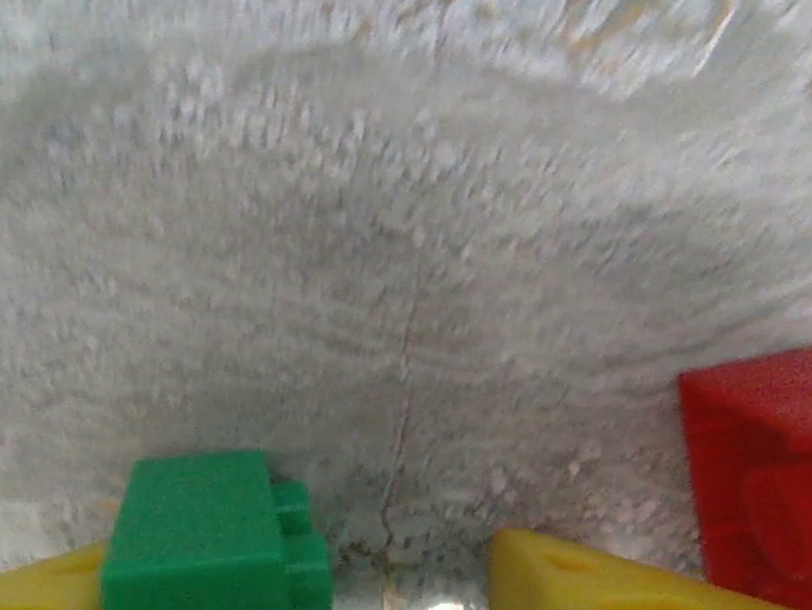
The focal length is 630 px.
Up or down in my own frame, to aim at the red lego seen at (756,474)?

up

In this picture, the green lego seen at (211,586) is left of the gripper or right?

left

What left-right shift would put the TCP in line with the red lego seen at (756,474)?

5.2 cm right

Find the depth of the green lego seen at (211,586).

6.8 cm

